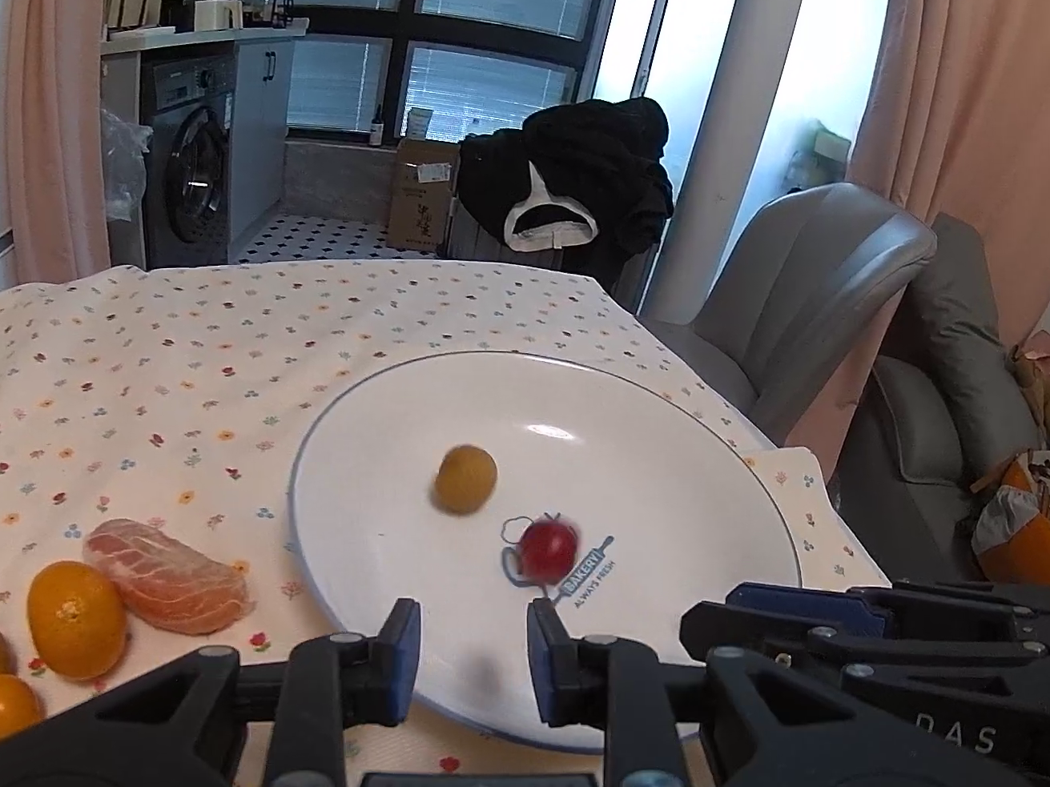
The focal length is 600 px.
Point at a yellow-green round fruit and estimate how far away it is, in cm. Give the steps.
Pixel: (466, 479)
Endpoints: (450, 515), (480, 448)
Apparent size = √((480 − 450)² + (515 − 448)²) = 73 px
True size ≈ 3.1 cm
Depth = focal length × true size / apparent size = 600 × 3.1 / 73 = 25.5 cm
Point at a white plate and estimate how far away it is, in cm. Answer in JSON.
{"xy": [653, 449], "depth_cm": 28.7}
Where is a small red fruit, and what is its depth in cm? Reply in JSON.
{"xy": [549, 549], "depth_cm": 22.5}
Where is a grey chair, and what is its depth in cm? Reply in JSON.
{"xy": [804, 280], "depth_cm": 93.1}
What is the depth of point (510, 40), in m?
2.069
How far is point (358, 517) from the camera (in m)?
0.227
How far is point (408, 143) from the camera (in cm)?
216.7
